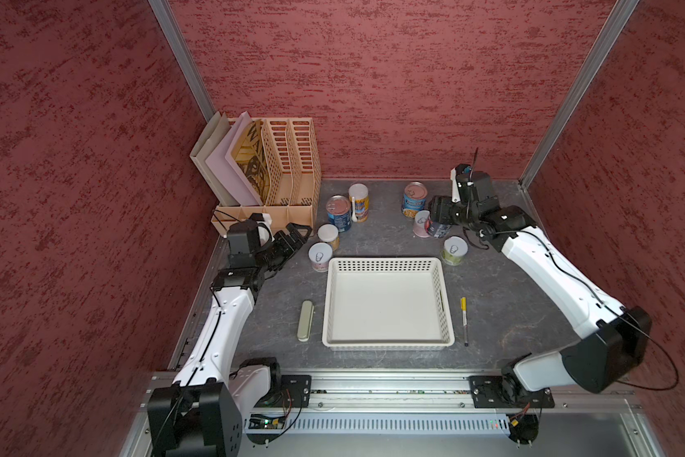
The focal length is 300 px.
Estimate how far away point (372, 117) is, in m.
1.038
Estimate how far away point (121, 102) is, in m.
0.674
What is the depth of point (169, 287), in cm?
83.6
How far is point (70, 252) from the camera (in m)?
0.557
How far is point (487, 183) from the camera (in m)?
0.588
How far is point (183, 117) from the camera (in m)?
0.896
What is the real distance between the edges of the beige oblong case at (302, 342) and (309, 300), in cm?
11.1
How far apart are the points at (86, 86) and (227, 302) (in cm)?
51.5
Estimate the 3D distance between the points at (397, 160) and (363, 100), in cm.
29.5
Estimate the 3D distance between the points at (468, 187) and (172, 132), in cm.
81.6
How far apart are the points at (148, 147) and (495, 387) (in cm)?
106.5
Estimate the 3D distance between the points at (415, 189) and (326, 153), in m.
0.383
